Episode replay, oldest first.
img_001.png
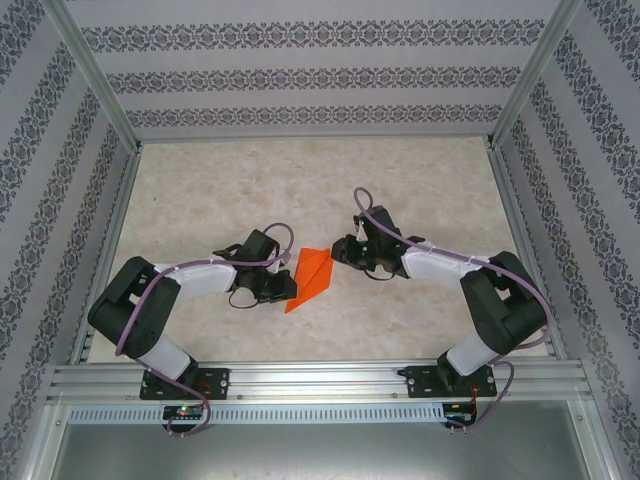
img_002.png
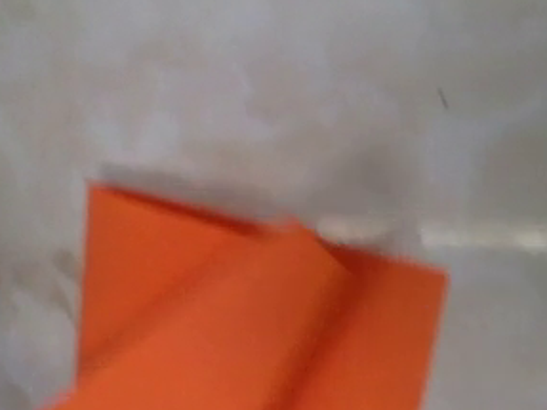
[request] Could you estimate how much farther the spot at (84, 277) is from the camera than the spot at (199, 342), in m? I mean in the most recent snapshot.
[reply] 0.030
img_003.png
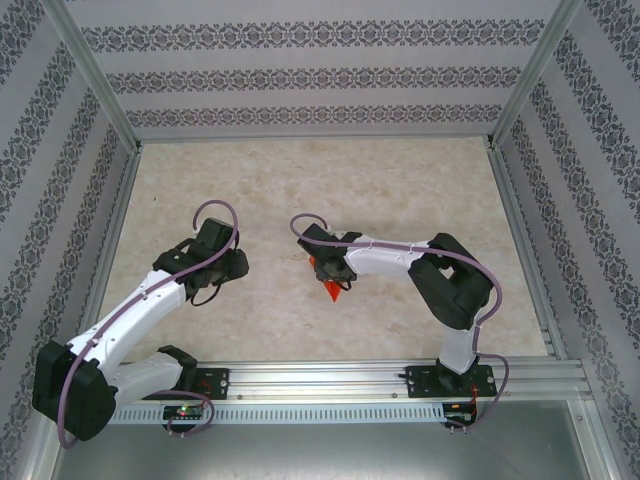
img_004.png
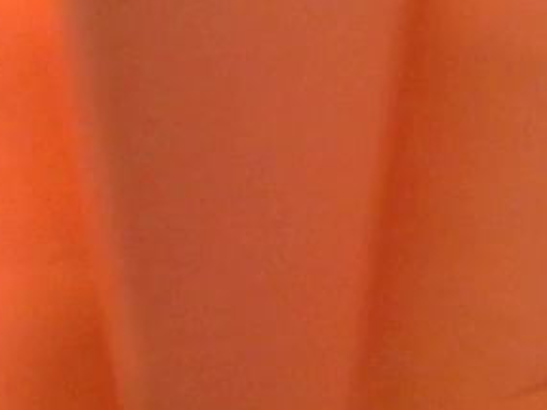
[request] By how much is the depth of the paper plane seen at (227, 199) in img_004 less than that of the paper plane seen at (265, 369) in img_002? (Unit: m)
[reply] 0.074
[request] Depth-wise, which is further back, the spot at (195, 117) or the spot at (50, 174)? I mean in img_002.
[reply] spot at (50, 174)
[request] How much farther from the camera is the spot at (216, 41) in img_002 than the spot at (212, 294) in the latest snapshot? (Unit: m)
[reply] 0.087
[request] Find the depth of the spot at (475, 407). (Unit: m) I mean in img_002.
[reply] 0.130
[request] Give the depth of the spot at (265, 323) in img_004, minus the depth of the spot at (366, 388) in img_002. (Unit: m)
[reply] -0.063
